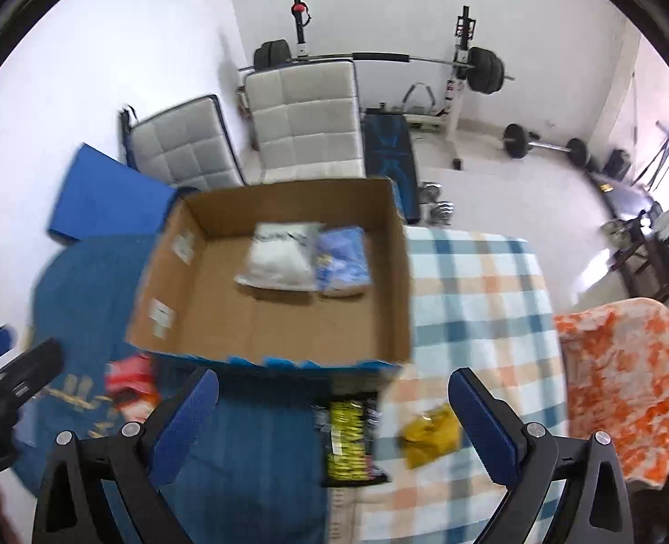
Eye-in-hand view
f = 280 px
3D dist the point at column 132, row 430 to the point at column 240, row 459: 13 inches.
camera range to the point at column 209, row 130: 31 inches.
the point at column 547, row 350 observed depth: 13 inches.
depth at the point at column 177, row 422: 3 inches.
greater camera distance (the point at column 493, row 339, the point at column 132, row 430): The point at column 493, row 339.
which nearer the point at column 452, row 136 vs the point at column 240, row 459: The point at column 240, row 459.
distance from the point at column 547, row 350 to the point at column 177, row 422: 19 inches.
